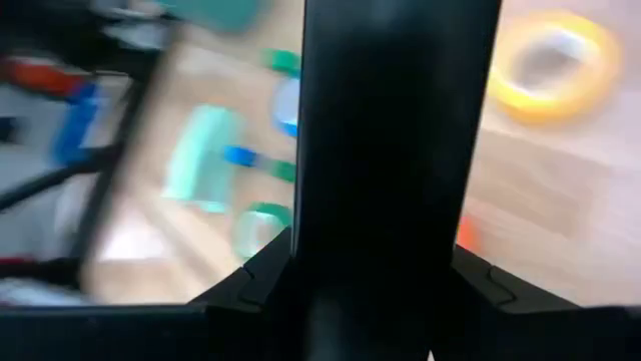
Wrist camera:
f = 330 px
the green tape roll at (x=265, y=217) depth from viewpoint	31 centimeters
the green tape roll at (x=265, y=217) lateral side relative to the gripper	Left
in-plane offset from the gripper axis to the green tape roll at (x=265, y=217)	Left: 7 centimeters, down: 8 centimeters
